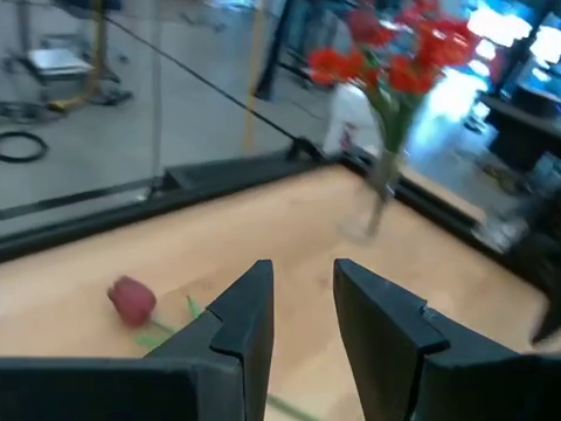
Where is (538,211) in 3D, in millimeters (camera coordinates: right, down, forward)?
(396, 1, 594)

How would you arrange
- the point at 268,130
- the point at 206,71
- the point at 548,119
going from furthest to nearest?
the point at 206,71 → the point at 268,130 → the point at 548,119

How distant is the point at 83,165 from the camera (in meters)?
1.999

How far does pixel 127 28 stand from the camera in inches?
150.58

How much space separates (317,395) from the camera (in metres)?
0.348

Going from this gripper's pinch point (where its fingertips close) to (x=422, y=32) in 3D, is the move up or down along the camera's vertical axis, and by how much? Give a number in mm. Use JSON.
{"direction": "up", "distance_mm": 217}

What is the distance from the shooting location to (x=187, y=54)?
4375mm

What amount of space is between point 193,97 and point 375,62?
317.7cm

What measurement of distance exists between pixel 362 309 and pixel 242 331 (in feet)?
0.097

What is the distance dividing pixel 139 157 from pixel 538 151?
1970 mm

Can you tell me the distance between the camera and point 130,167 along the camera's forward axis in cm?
214.3

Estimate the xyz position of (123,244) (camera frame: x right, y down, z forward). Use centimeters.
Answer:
(-18.1, 4.0, 42.7)

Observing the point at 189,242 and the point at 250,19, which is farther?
the point at 250,19

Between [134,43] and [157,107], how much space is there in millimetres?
1324

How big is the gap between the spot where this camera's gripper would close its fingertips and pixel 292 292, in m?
0.347

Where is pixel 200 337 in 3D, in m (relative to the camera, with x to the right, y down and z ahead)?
(-0.013, 0.021, 0.062)

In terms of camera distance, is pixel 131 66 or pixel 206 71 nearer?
pixel 131 66

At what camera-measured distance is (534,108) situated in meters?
1.083

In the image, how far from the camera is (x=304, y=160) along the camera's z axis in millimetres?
721

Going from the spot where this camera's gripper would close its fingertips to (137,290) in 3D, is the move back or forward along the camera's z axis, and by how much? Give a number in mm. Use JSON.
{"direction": "forward", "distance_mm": 239}

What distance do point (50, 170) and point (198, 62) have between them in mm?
2770

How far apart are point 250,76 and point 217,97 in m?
0.971

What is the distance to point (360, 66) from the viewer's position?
431mm

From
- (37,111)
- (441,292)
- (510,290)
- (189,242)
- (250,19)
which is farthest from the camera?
(250,19)

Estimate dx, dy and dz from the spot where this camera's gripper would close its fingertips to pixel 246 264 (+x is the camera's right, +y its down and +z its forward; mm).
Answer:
(-48, 46, 352)

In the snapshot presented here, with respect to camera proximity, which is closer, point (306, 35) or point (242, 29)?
point (306, 35)

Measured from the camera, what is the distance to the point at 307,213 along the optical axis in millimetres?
598
